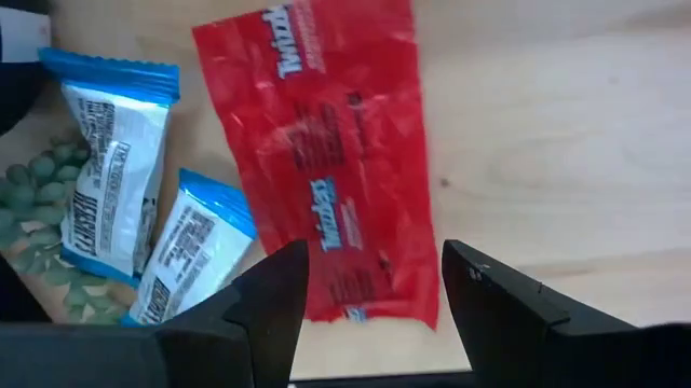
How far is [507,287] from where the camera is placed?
7.3 centimetres

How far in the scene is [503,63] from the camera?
0.09 metres

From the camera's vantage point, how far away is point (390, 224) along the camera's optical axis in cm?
11.6

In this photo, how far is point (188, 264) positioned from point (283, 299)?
0.07m

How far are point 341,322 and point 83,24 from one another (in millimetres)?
134

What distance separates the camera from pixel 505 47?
92mm

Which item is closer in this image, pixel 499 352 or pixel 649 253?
pixel 499 352

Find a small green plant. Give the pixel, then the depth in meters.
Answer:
(31, 205), 0.109 meters

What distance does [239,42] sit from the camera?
9.7 centimetres

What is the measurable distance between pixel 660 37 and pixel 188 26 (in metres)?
0.12

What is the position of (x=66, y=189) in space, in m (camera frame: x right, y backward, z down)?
(-0.091, -0.112, -0.003)

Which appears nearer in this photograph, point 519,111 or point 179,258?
point 519,111

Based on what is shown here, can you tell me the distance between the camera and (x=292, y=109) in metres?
0.10

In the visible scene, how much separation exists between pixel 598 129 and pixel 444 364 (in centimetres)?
10.8

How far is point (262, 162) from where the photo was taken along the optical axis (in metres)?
0.11

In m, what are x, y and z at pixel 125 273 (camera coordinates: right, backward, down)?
(-0.085, -0.133, 0.029)

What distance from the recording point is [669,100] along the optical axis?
0.306 ft

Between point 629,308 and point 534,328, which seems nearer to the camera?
point 534,328
